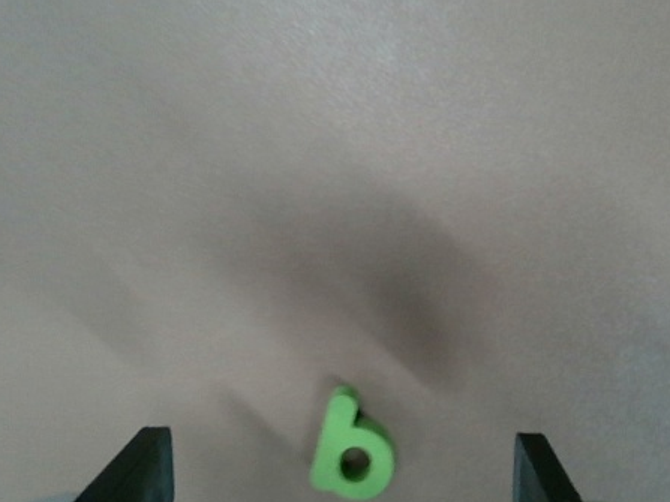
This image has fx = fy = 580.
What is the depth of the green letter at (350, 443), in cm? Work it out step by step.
Real size ≈ 2.4 cm
Endpoints: (320, 435), (393, 455)
Size in the image = sqrt((393 - 320)^2 + (455 - 435)^2) = 76 px
Distance = focal length * real size / size in the image = 580 * 2.4 / 76 = 18.3 cm
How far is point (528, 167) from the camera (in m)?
0.174
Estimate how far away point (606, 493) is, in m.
0.184
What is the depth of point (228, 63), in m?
0.177
